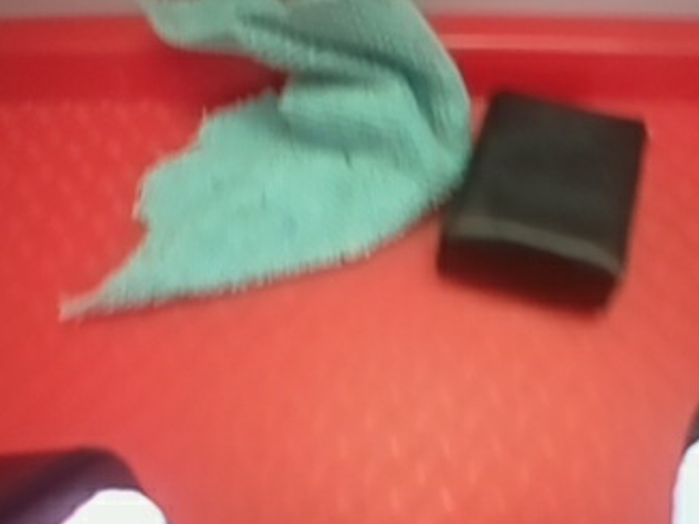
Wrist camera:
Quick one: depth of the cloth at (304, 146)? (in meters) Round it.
Roughly 0.19 m from the viewpoint.
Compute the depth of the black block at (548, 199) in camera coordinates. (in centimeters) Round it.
It's 16 cm away.
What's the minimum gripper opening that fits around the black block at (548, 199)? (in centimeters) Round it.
I'd say 4 cm.
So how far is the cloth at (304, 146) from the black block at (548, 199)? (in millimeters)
Around 67 mm.
